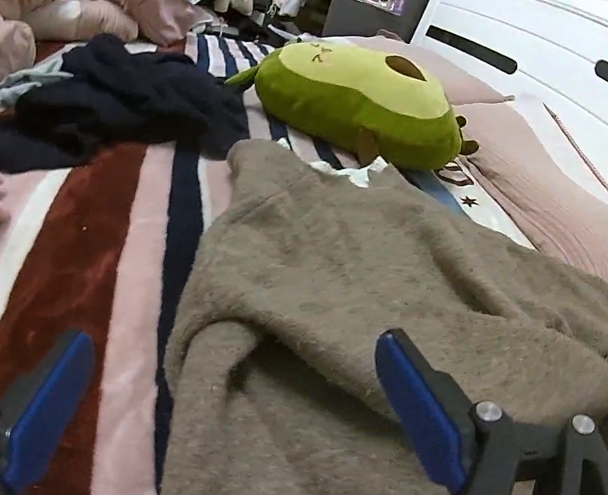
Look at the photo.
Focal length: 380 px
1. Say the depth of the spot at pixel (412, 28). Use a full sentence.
The estimated depth of the spot at pixel (412, 28) from the camera is 147.1 centimetres.
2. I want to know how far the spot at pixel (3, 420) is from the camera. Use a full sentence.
The depth of the spot at pixel (3, 420) is 5.6 centimetres.
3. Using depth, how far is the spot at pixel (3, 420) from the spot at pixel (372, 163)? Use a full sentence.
Measured point to point, the spot at pixel (3, 420) and the spot at pixel (372, 163) are 54.6 centimetres apart.
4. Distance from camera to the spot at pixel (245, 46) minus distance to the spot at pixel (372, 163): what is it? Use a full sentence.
Relative to the spot at pixel (372, 163), the spot at pixel (245, 46) is further back by 58.9 centimetres.
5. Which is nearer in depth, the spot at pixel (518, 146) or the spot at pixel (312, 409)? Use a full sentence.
In the comparison between the spot at pixel (518, 146) and the spot at pixel (312, 409), the closer to the camera is the spot at pixel (312, 409).
